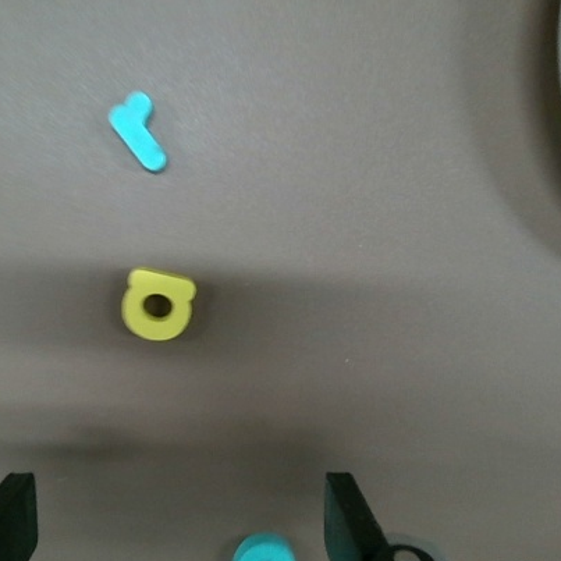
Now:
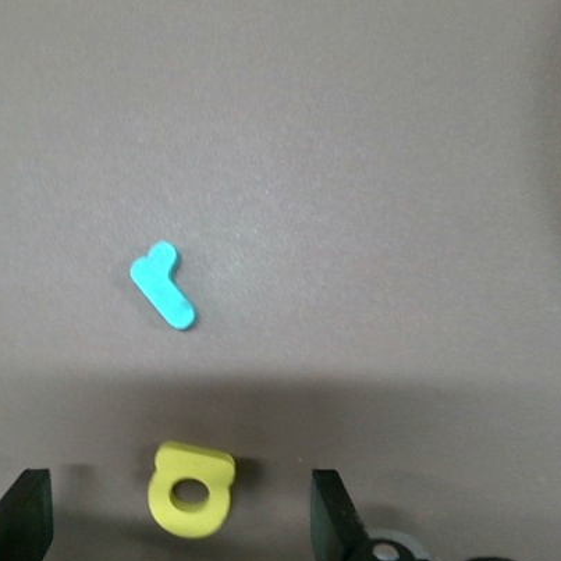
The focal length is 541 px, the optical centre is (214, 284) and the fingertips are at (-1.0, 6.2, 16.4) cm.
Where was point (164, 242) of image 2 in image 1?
[140, 93]
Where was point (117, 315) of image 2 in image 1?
[96, 156]
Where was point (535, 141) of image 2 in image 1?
[460, 25]
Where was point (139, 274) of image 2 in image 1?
[117, 120]
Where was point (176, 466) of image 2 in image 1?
[147, 285]
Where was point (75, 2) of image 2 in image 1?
out of view
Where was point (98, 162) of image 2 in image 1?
[77, 12]
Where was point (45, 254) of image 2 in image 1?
[28, 97]
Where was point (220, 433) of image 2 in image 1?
[184, 261]
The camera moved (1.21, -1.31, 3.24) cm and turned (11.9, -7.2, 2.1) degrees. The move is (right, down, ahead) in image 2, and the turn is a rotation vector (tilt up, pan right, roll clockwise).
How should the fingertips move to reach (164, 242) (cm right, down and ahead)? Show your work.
Same point in image 1: (140, 93)
Lens distortion: small
With the camera's turn undone = (140, 93) rotated by (-11.9, 7.2, -2.1) degrees = (206, 215)
Parallax in x = 206 - 164 = 42 px
Pixels from centre = 206 - 214 = -8 px
Depth = (focal length * move right - pixels from centre * move ahead) / parallax = (541 * 1.21 - (-8) * 3.24) / 42 = (654.61 - (-25.92)) / 42 = 680.53 / 42 = 16.2 cm
Right of the camera = (x - centre x) * depth / focal length = (164 - 214) * 16.2 / 541 = -1.5 cm
Down from the camera = (y - centre y) * depth / focal length = (242 - 284) * 16.2 / 541 = -1.3 cm
Offset = (right, down, depth) - fingertips = (-1.5, -1.3, 16.2) - (-1.0, 6.2, 16.4) = (-0.5, -7.5, -0.2) cm
If I closed now, would that point be between the fingertips? no
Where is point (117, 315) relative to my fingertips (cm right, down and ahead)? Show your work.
Same point in image 1: (96, 156)
Lens distortion: small
With the camera's turn undone = (96, 156) rotated by (-11.9, 7.2, -2.1) degrees = (166, 275)
Parallax in x = 166 - 117 = 49 px
Pixels from centre = 166 - 214 = -48 px
Depth = (focal length * move right - pixels from centre * move ahead) / parallax = (541 * 1.21 - (-48) * 3.24) / 49 = (654.61 - (-155.52)) / 49 = 810.13 / 49 = 16.5 cm
Right of the camera = (x - centre x) * depth / focal length = (117 - 214) * 16.5 / 541 = -3.0 cm
Down from the camera = (y - centre y) * depth / focal length = (315 - 284) * 16.5 / 541 = 0.9 cm
Offset = (right, down, depth) - fingertips = (-3.0, 0.9, 16.5) - (-1.0, 6.2, 16.4) = (-2.0, -5.3, 0.1) cm
If I closed now, would that point be between the fingertips? no
